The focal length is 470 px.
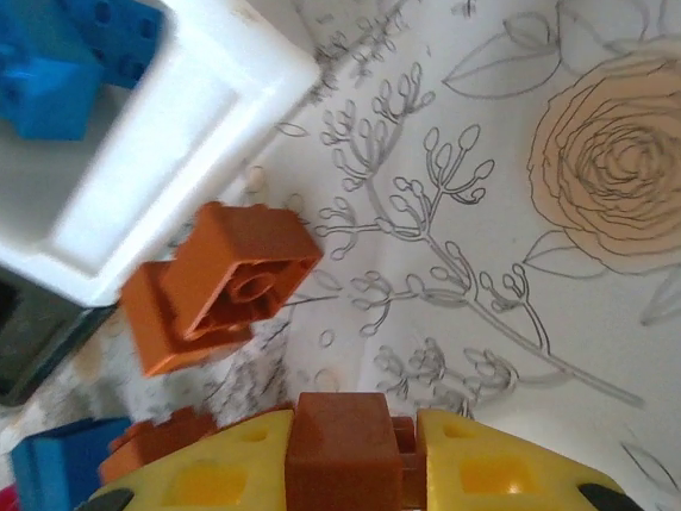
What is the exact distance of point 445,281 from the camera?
11.2 centimetres

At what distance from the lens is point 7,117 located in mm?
152

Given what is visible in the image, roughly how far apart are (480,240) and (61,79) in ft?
0.450

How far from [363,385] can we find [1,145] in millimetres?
146

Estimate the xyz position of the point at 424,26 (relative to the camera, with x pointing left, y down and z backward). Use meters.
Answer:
(-0.021, -0.056, -0.113)

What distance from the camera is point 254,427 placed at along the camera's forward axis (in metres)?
0.083

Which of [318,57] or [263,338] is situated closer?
[318,57]

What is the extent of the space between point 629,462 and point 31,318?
200 mm

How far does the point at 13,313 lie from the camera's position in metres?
0.181

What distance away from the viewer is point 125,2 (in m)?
0.170

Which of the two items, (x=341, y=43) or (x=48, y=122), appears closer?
(x=341, y=43)

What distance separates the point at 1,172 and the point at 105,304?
55 millimetres

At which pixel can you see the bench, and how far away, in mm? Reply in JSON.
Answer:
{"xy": [583, 295], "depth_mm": 92}

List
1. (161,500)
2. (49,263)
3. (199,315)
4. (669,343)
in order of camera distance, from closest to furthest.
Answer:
(161,500) < (669,343) < (199,315) < (49,263)

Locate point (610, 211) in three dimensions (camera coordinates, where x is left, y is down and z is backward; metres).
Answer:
(-0.052, -0.009, -0.089)

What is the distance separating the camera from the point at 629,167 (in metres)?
0.086

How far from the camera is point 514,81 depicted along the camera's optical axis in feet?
0.326

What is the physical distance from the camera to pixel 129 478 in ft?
0.219

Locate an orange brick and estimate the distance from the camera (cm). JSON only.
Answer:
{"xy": [336, 444], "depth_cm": 7.9}
